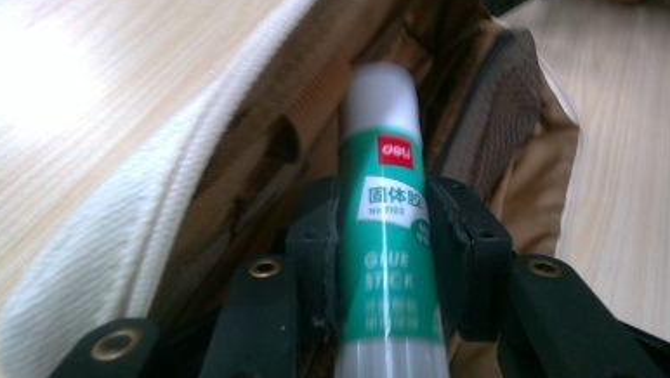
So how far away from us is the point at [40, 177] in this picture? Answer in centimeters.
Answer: about 18.6 centimeters
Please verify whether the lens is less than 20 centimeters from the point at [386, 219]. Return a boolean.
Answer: true
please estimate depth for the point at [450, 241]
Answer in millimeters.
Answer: about 82 millimeters
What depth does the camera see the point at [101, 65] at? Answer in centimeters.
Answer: about 22.8 centimeters
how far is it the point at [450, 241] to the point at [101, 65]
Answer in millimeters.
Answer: about 236 millimeters
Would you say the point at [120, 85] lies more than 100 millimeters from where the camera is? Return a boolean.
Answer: true
